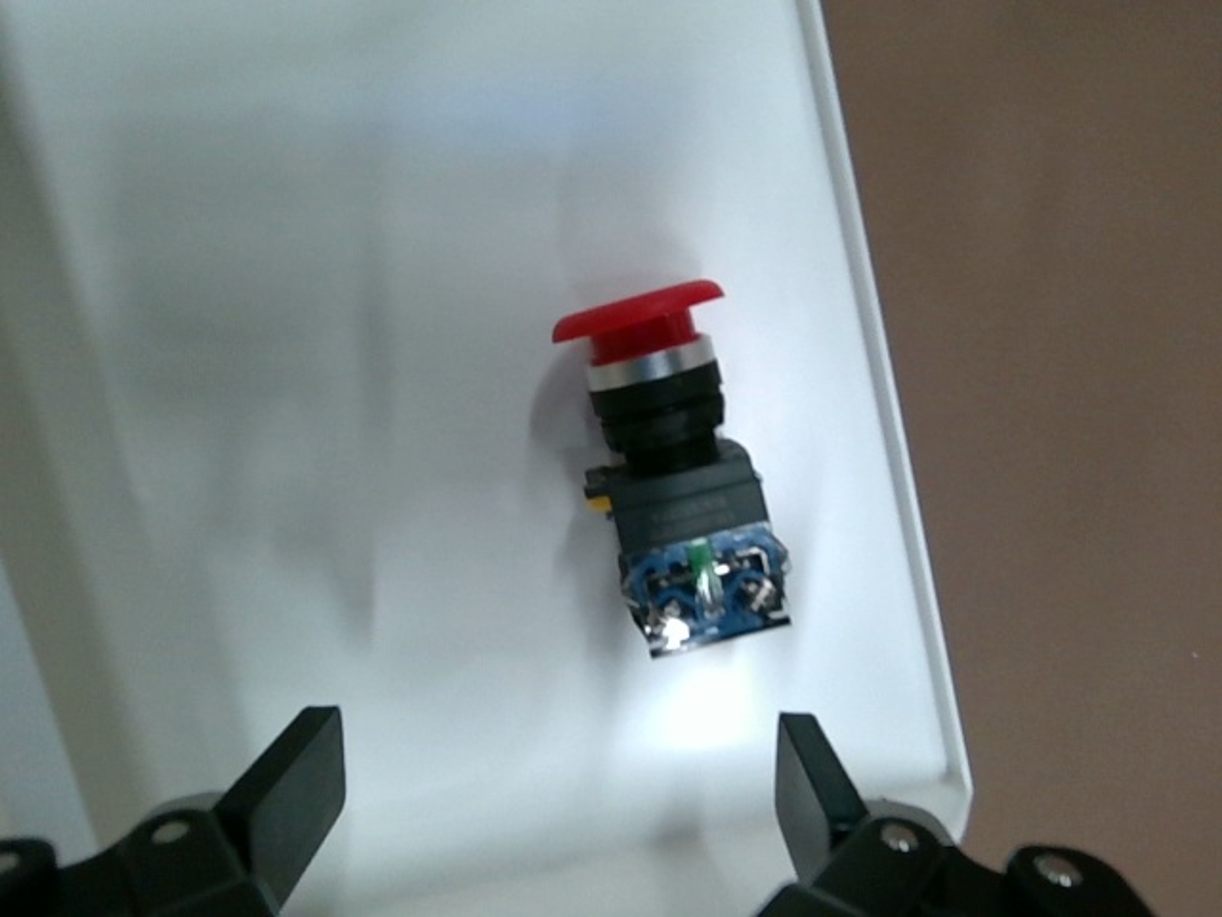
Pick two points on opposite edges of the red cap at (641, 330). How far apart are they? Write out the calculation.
Real size ~ 1.3 cm
Edges: (632, 296), (648, 354)
Size in the image = sqrt((648 - 632)**2 + (354 - 296)**2) = 60 px
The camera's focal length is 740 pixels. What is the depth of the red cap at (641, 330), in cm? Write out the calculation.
Distance = focal length * real size / size in the image = 740 * 1.3 / 60 = 16.0 cm
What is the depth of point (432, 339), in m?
0.189
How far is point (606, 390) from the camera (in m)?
0.165
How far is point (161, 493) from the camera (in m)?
0.193
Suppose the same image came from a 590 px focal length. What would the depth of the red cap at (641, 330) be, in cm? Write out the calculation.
Distance = focal length * real size / size in the image = 590 * 1.3 / 60 = 12.8 cm
